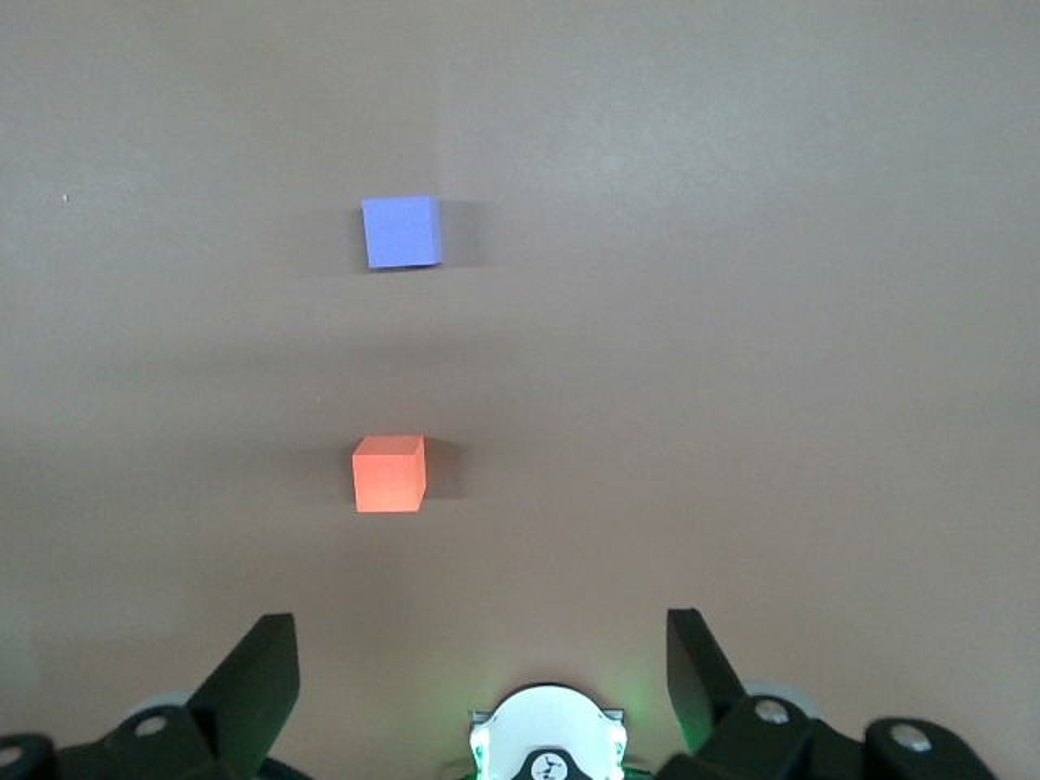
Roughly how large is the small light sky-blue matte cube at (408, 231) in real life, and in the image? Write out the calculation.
Physical span ≈ 6.6 cm
Edges: (366, 234), (439, 229)
Apparent span = √((439 − 366)² + (234 − 229)²) = 73 px
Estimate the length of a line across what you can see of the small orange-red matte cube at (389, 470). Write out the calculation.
Physical span ≈ 7.7 cm
Edges: (389, 436), (389, 511)
Apparent span = 511 − 436 = 75 px
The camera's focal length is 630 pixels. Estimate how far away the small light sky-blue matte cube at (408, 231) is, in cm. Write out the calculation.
Depth = focal length × physical span / apparent span = 630 × 6.6 / 73 = 57.0 cm
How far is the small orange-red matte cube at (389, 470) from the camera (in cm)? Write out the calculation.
Depth = focal length × physical span / apparent span = 630 × 7.7 / 75 = 64.7 cm
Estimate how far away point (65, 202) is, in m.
0.61
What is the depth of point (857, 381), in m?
0.64
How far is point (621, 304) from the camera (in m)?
0.63
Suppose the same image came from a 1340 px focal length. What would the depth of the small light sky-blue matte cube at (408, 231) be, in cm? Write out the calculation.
Depth = focal length × physical span / apparent span = 1340 × 6.6 / 73 = 121.2 cm
